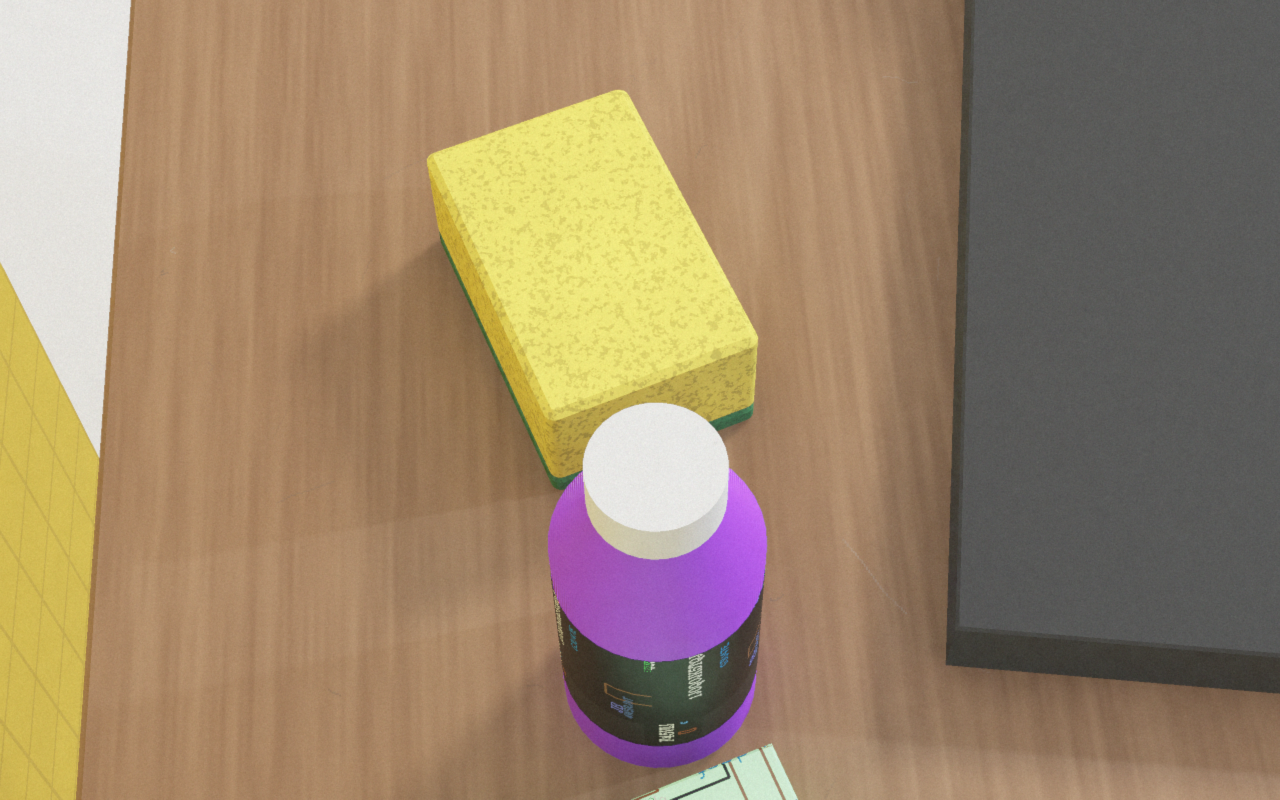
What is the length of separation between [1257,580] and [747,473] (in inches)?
5.22

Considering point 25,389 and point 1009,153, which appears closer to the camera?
point 1009,153

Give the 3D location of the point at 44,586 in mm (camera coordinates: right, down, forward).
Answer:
(-283, 89, 993)

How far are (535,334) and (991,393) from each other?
0.388ft

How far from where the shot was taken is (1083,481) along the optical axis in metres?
0.525

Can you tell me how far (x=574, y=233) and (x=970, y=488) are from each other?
0.399 feet

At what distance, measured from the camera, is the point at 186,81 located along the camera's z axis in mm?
624

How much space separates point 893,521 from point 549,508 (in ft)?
0.297

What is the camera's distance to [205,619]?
0.536m

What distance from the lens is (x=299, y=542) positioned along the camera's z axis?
54.7 centimetres

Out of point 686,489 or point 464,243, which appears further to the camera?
point 464,243

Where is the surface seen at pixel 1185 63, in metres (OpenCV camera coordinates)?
(0.154, -0.095, 0.591)

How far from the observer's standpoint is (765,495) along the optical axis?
0.551 meters

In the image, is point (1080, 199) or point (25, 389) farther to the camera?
point (25, 389)

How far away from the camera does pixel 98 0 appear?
1.511 m

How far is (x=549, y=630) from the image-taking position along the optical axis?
53.3 cm

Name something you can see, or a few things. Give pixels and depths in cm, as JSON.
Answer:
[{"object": "sponge", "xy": [590, 277], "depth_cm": 53.9}]

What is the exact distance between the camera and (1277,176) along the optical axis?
1.873 ft
